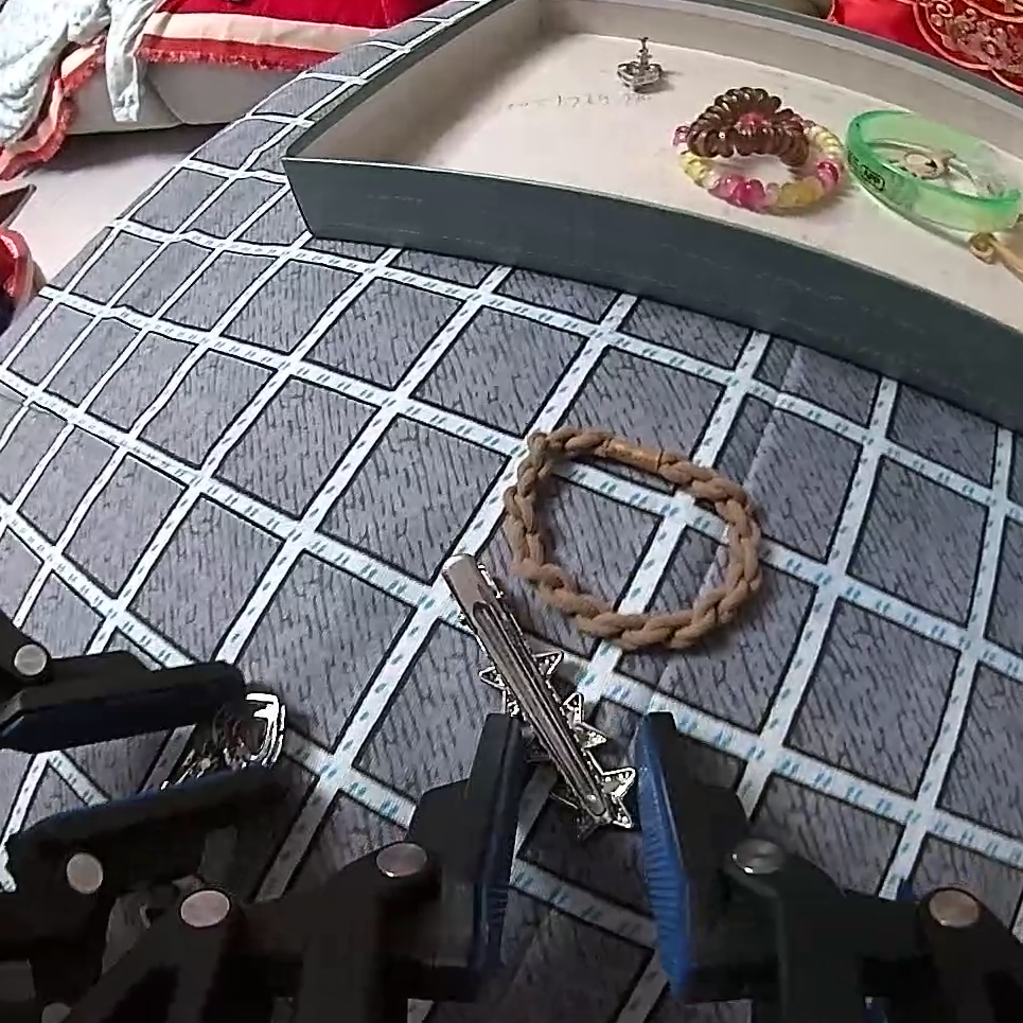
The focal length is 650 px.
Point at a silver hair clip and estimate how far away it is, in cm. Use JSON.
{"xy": [594, 789], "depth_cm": 12.3}
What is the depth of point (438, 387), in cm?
16.5
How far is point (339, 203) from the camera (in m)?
0.17
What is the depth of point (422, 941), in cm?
6.9
